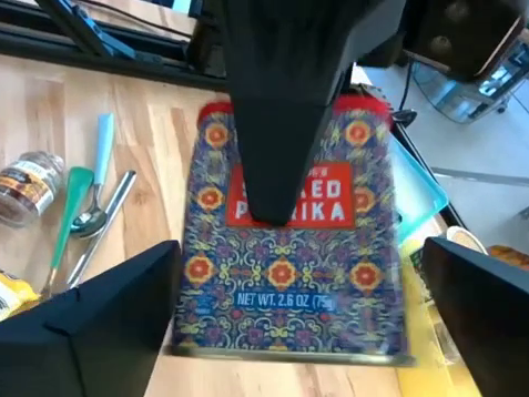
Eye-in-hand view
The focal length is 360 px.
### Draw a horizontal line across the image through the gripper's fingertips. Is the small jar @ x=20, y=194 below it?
No

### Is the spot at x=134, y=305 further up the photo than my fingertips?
No

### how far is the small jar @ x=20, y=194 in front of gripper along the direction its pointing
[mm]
155 mm

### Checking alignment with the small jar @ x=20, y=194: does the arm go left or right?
Left

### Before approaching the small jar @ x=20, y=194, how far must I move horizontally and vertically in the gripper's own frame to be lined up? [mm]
203 mm left, 36 mm down

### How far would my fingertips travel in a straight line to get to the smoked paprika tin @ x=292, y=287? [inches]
0.6 in

